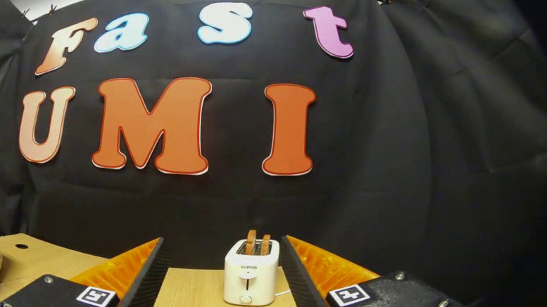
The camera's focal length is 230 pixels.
Euclidean the surface at column 211, row 196–the surface at column 86, row 21 = 102.7 cm.
range to the surface at column 376, row 80 = 73.5 cm.
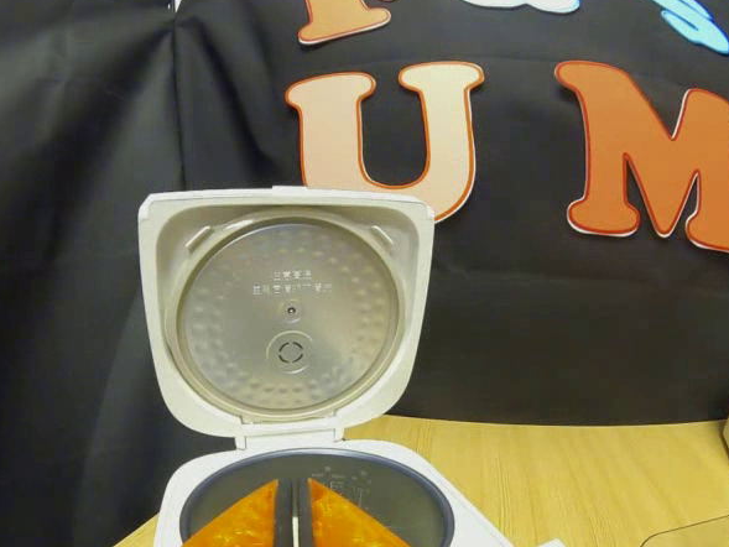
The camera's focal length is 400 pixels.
Euclidean the surface at column 331, row 133–the surface at column 220, row 208 = 41.9 cm.
range to the surface at column 25, row 196 = 45.7 cm.
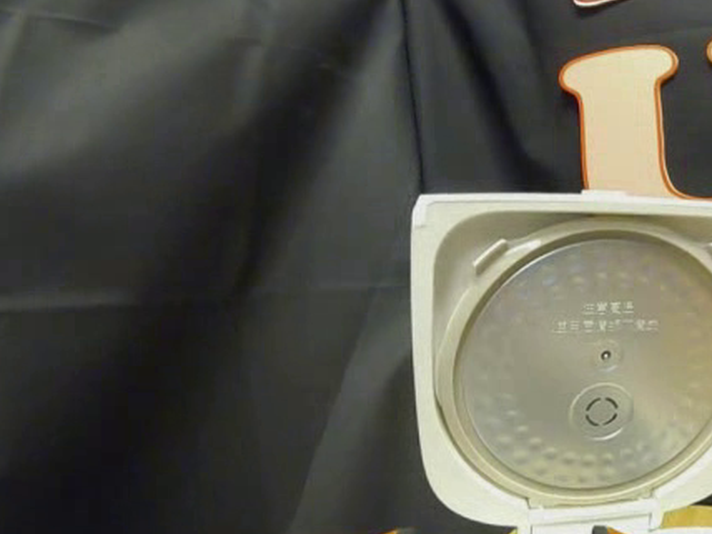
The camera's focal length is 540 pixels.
Euclidean the surface at column 291, row 478–the surface at column 273, row 40 = 72.5 cm.
range to the surface at column 273, row 40 = 77.1 cm.
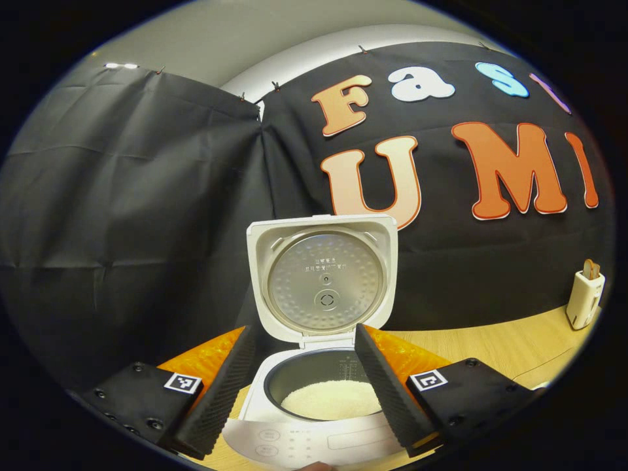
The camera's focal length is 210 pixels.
Euclidean the surface at column 207, row 385–the surface at column 174, row 139 = 90.3 cm.
range to the surface at column 174, row 139 = 61.4 cm.
